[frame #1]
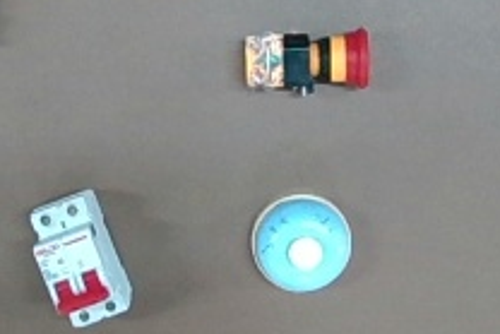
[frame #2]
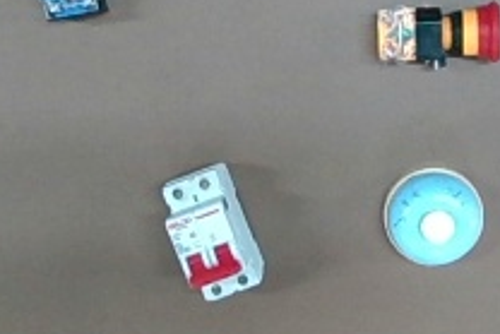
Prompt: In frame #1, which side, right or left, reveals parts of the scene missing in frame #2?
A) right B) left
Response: A

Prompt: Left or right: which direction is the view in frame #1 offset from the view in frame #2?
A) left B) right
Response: B

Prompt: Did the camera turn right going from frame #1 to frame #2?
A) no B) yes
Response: A

